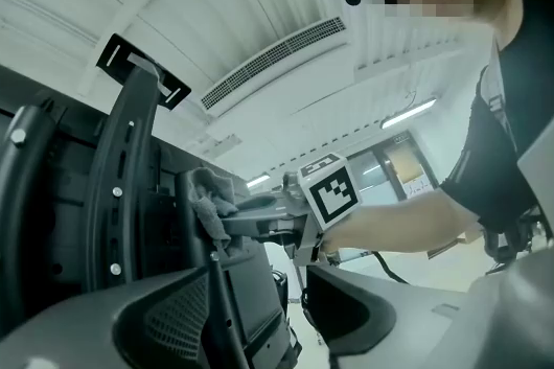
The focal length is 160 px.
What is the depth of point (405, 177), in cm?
270.3
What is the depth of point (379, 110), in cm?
240.2
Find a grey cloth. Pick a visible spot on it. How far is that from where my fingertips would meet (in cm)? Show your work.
Where the fingertips would meet: at (270, 264), depth ≈ 11.0 cm
Grey cloth: at (212, 192), depth ≈ 21.8 cm
Ahead = object depth − fingertip depth = 21.8 − 11.0 = 10.8 cm
Right of the fingertips ≈ -7.5 cm
Down from the fingertips ≈ -5.2 cm
Total distance = √(ahead² + right² + down²) = √(10.8² + (-7.5)² + (-5.2)²) = 14.1 cm
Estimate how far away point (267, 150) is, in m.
2.919
